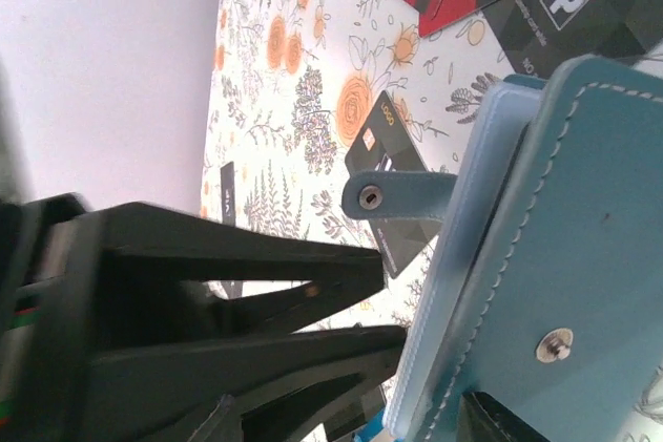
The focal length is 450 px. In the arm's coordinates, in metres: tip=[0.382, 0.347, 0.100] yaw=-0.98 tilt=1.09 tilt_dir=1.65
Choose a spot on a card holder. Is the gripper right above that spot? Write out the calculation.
Card holder: at (650, 158)
Going straight down, the gripper lands at: (407, 405)
Offset right in the image ≈ 0.040 m
Offset up in the image ≈ 0.050 m
Image right, in the arm's axes = (cos(yaw), sin(yaw)) = (cos(-0.98), sin(-0.98)) = (0.557, -0.830)
Image up, in the arm's axes = (-sin(yaw), cos(yaw)) = (0.830, 0.557)
Move = offset right · image right + offset up · image up = 0.040 · (0.557, -0.830) + 0.050 · (0.830, 0.557) = (0.064, -0.005) m
Goal = tip + move = (0.382, 0.347) + (0.064, -0.005) = (0.446, 0.342) m
Length of the move = √(0.064² + (-0.005)²) = 0.064 m
Lined up (within 0.02 m)? 0.064 ≥ 0.02, so no
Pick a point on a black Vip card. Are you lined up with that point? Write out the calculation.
Black Vip card: at (381, 151)
Going straight down, the gripper lands at: (407, 405)
Offset right in the image ≈ -0.116 m
Offset up in the image ≈ 0.089 m
Image right, in the arm's axes = (cos(yaw), sin(yaw)) = (cos(-0.98), sin(-0.98)) = (0.557, -0.830)
Image up, in the arm's axes = (-sin(yaw), cos(yaw)) = (0.830, 0.557)
Move = offset right · image right + offset up · image up = -0.116 · (0.557, -0.830) + 0.089 · (0.830, 0.557) = (0.009, 0.146) m
Goal = tip + move = (0.382, 0.347) + (0.009, 0.146) = (0.391, 0.493) m
Length of the move = √(0.009² + 0.146²) = 0.146 m
Lined up (within 0.02 m)? 0.146 ≥ 0.02, so no
